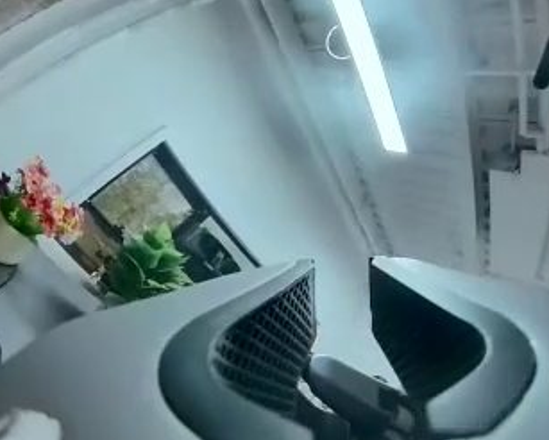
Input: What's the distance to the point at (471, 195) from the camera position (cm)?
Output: It's roughly 196 cm from the lens.
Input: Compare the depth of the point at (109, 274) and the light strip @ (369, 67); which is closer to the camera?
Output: That's the point at (109, 274).
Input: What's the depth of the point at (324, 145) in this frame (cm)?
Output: Depth: 255 cm.
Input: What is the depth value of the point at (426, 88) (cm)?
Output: Approximately 175 cm.
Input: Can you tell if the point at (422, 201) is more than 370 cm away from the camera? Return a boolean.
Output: False
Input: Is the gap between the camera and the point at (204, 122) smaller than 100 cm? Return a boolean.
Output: False
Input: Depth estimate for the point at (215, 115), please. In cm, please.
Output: It's roughly 250 cm from the lens.
